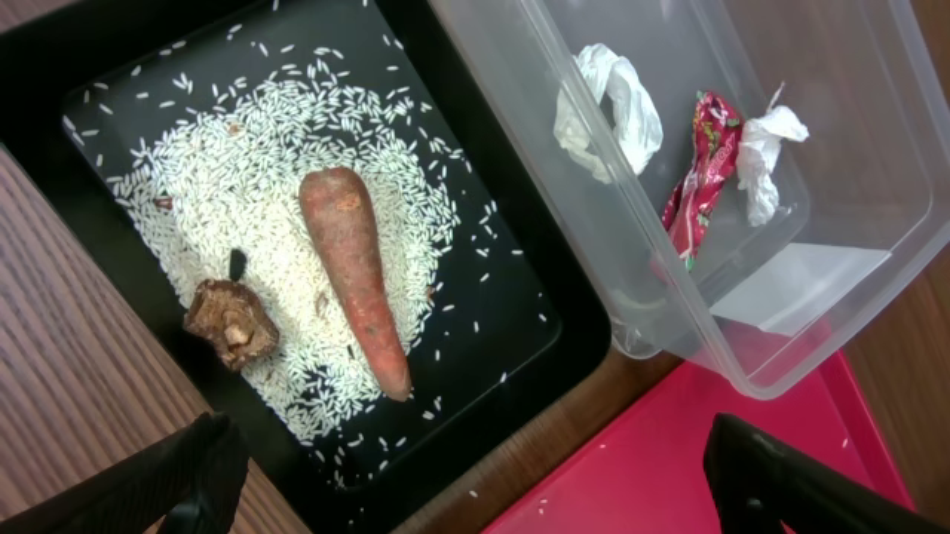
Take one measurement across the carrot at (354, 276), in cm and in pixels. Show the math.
Actual size ≈ 11.5 cm
Edge pixels: (328, 171), (382, 389)
Size in pixels = √((382 - 328)² + (389 - 171)²) = 225 px
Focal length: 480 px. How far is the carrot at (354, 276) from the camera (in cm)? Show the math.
Distance = focal length · actual size / size in pixels = 480 · 11.5 / 225 = 24.5 cm
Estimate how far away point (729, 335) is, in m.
0.269
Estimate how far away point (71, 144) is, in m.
0.224
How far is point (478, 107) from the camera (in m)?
0.251
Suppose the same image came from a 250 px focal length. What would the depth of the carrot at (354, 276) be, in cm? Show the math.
Distance = focal length · actual size / size in pixels = 250 · 11.5 / 225 = 12.8 cm
